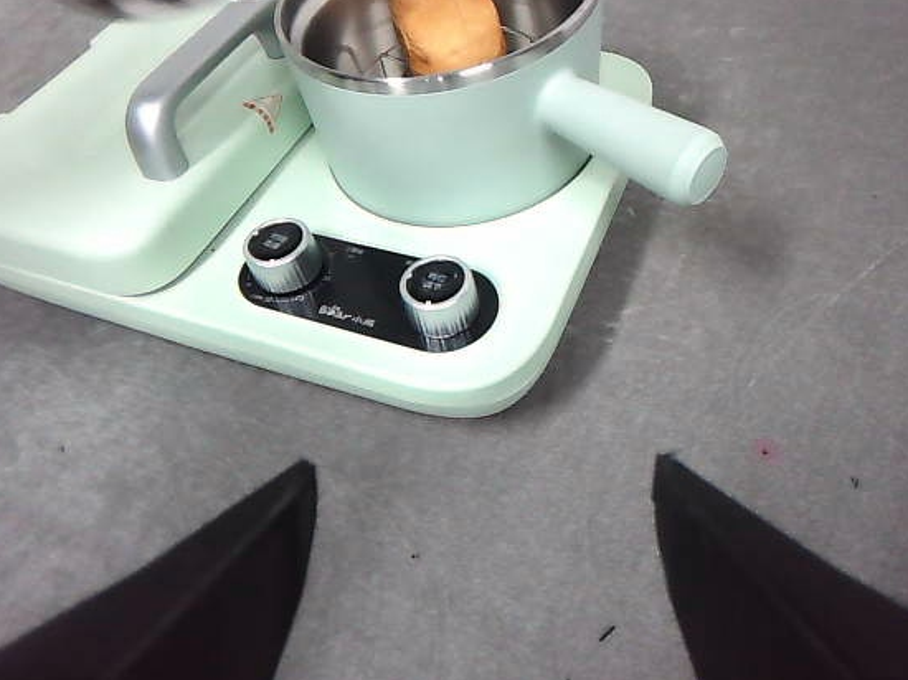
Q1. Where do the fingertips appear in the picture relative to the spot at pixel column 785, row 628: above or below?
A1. Above

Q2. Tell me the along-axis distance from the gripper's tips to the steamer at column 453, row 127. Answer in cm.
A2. Roughly 22.8 cm

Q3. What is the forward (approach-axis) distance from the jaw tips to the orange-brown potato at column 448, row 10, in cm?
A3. Roughly 27.1 cm

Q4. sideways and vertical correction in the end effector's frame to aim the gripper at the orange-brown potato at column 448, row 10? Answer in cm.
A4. Left 1.5 cm, up 7.4 cm

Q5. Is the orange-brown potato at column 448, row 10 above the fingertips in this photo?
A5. Yes

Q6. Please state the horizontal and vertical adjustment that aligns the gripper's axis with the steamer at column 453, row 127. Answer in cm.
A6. Left 1.2 cm, up 2.6 cm

